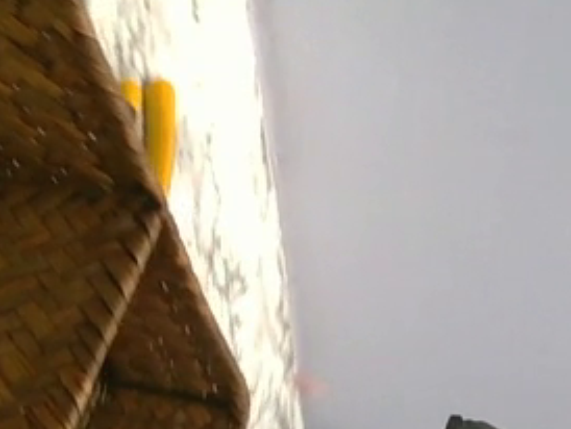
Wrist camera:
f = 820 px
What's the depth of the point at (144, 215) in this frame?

around 25.4 cm

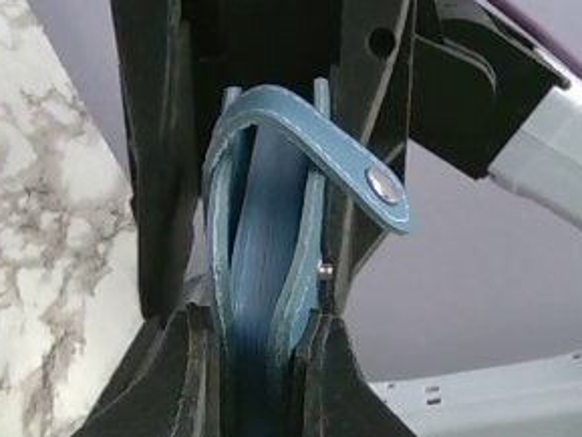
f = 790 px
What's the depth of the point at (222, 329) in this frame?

around 13.5 cm

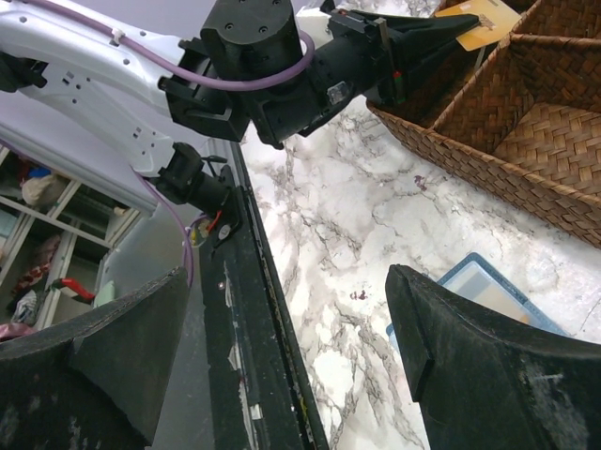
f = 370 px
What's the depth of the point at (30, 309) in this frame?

around 209.2 cm

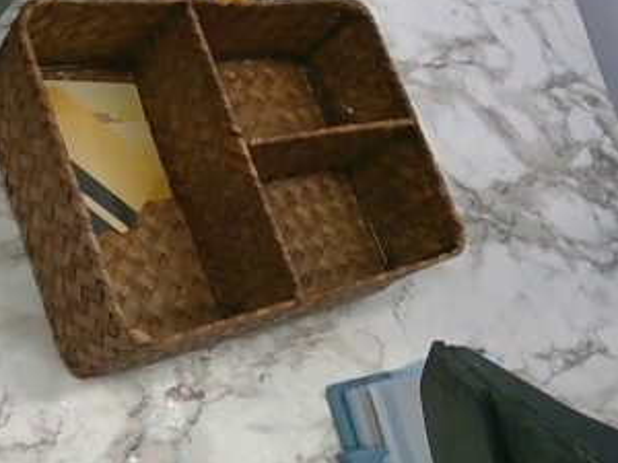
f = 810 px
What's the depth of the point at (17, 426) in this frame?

around 39.6 cm

